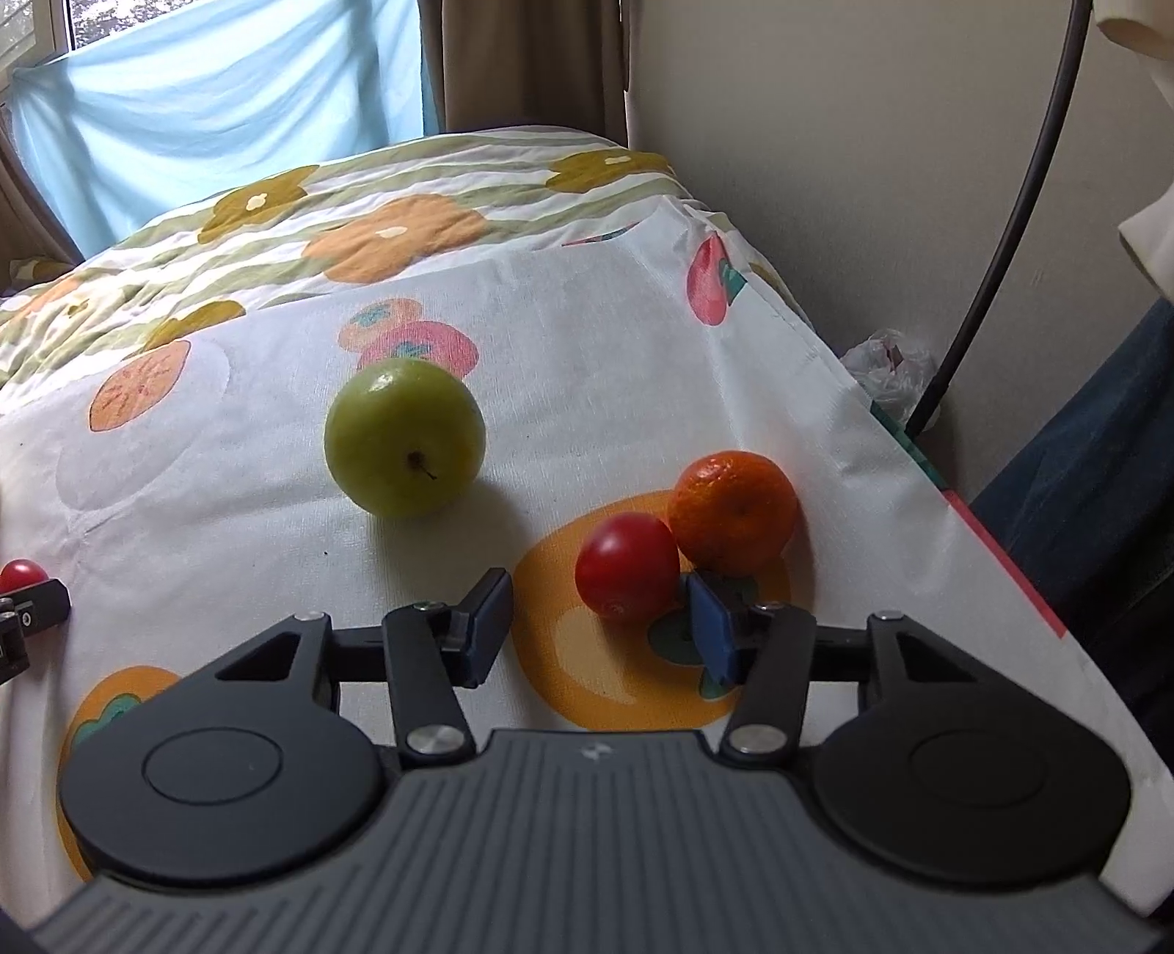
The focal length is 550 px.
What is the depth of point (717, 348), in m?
0.24
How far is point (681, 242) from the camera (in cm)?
29.2
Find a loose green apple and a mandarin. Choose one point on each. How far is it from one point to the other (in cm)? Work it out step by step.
Loose green apple: pixel (406, 437), depth ≈ 15.8 cm
Mandarin: pixel (732, 512), depth ≈ 15.3 cm
Offset in the image plane ≈ 9.9 cm
Depth offset = 15.8 − 15.3 = 0.5 cm
Distance = √(offset in the image plane² + depth offset²) = √(9.9² + 0.5²) = 9.9 cm
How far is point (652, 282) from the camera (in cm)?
28.7
